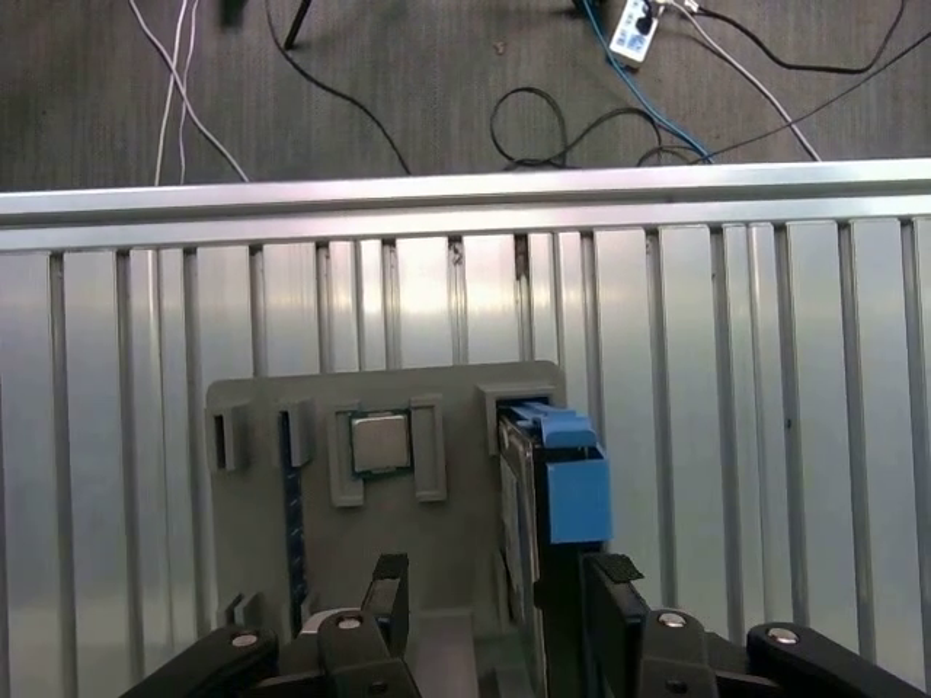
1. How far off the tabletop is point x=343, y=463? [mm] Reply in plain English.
Its height is 18 millimetres.
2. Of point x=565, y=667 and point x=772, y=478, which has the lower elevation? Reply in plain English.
Point x=772, y=478 is lower.
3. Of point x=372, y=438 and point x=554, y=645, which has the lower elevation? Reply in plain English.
Point x=372, y=438 is lower.
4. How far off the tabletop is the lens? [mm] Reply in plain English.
It's 347 millimetres up.
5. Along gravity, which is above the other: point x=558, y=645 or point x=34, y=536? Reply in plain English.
Point x=558, y=645 is higher.
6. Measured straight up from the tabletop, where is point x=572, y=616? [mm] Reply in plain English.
It's 156 millimetres up.
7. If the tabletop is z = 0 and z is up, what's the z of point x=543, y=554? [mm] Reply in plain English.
Its height is 157 millimetres.
